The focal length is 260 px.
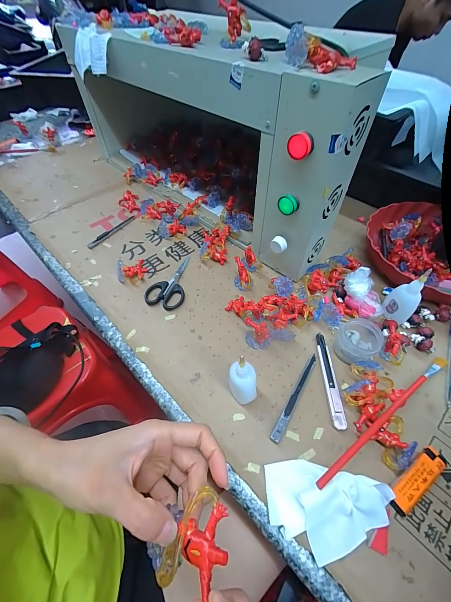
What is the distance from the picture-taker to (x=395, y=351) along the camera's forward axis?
1.161 feet

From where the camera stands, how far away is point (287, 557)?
257mm

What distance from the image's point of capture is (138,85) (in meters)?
0.473

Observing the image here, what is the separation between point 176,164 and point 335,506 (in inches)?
29.63

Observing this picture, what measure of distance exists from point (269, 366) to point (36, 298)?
135.8 centimetres

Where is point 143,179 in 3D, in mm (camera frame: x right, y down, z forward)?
(-209, -310, 666)

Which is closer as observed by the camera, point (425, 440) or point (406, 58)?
point (425, 440)

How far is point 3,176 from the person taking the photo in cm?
74.0

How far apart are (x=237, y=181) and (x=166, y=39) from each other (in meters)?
0.260

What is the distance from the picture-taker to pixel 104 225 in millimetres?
584

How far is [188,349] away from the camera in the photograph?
0.387 meters

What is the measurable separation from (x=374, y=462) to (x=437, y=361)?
0.182 meters

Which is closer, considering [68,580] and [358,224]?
[68,580]

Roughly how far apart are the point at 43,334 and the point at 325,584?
0.663 metres

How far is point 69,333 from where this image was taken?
0.648 metres

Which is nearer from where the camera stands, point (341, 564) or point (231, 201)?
point (341, 564)

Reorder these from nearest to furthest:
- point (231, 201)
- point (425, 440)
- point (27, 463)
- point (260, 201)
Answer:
point (27, 463) → point (425, 440) → point (260, 201) → point (231, 201)

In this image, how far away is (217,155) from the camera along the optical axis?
624 millimetres

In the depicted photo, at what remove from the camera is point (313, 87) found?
266mm

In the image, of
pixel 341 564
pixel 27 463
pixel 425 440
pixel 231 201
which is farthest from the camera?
pixel 231 201

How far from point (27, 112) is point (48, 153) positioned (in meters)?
0.456

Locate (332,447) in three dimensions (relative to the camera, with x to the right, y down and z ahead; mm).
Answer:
(126, 172, 306)

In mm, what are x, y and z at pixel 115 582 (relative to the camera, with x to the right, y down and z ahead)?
(-127, 326, 301)
